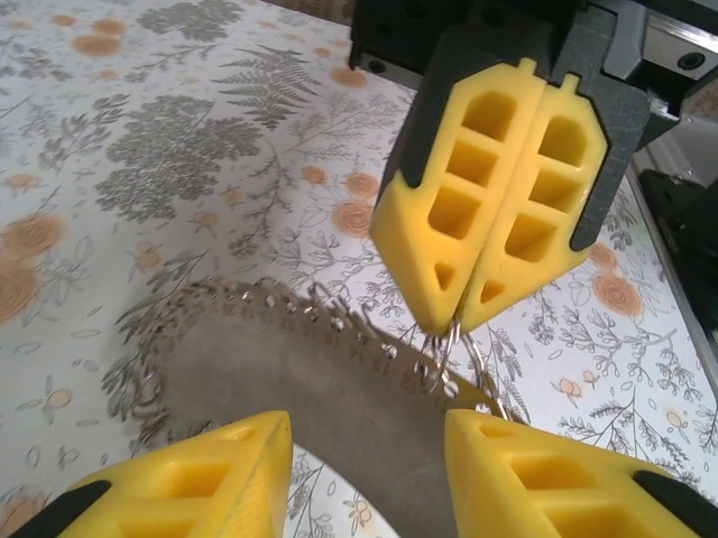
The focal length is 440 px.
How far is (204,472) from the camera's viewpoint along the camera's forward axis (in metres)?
0.071

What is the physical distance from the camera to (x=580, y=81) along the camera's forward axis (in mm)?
100

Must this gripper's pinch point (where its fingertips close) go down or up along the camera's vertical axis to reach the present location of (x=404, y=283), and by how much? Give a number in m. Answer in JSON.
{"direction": "up", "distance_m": 0.031}

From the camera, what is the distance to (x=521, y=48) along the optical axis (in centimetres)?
10.0

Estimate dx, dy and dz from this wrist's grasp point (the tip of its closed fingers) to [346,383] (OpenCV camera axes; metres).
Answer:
(-0.007, -0.001, 0.032)

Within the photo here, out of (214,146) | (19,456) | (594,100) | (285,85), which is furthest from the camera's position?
(285,85)

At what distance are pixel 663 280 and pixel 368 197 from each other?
24.8 cm

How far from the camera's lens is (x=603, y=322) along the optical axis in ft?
1.002

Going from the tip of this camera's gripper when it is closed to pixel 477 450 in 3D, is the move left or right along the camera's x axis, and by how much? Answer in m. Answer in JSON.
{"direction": "right", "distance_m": 0.017}

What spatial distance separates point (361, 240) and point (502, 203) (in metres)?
0.210

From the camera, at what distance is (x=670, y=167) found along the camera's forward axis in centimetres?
48.0

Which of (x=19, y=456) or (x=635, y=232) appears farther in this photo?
(x=635, y=232)

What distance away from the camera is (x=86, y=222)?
0.268 m

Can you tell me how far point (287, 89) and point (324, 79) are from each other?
4.9 centimetres

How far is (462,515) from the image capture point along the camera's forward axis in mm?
83

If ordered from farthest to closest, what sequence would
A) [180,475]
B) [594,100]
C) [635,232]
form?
[635,232] > [594,100] > [180,475]

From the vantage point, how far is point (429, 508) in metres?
0.114

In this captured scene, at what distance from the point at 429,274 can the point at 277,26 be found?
0.510 metres

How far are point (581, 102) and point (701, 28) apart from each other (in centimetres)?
4.4

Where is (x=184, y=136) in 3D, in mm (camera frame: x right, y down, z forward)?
(-140, -105, 341)

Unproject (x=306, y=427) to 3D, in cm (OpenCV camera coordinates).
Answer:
(-1.8, 5.0, 13.8)

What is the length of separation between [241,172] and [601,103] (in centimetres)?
27.2

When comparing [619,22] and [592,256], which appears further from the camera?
[592,256]

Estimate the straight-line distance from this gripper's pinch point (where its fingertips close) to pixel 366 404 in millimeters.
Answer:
29

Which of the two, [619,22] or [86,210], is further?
[86,210]

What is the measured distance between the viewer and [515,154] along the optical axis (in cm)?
10.0

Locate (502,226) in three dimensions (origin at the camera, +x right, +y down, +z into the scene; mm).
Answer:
(32, -10, 102)
